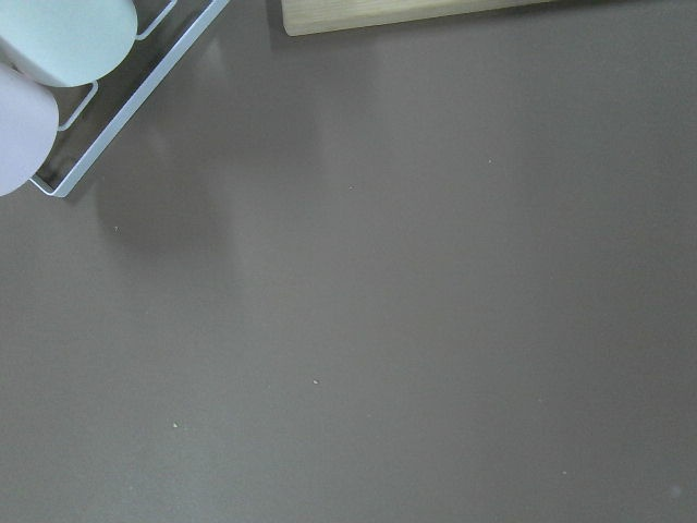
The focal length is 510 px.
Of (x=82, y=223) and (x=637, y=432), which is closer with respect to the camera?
(x=637, y=432)

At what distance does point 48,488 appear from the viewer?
1.268 feet

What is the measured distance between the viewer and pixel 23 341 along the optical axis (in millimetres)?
386

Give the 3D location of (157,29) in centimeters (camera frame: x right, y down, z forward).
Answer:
(-14.1, -17.2, 37.1)

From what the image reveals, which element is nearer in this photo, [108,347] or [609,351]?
[609,351]

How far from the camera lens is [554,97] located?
35.7 centimetres

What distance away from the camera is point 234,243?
0.37 metres

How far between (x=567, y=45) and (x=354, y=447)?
0.33m

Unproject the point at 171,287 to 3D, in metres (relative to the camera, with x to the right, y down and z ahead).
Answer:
(-0.132, 0.017, 0.378)

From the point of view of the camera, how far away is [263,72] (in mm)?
371

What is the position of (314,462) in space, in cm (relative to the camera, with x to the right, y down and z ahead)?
(-2.6, 14.6, 37.3)

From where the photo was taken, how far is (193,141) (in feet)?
1.23

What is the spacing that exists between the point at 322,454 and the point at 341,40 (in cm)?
30.2

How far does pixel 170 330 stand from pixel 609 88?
36.1 cm

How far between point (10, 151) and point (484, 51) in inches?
12.03

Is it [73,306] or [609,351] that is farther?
[73,306]

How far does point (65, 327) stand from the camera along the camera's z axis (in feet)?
1.26

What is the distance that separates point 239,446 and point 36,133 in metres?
0.25

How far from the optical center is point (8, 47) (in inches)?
10.35

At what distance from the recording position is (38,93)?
0.28 meters
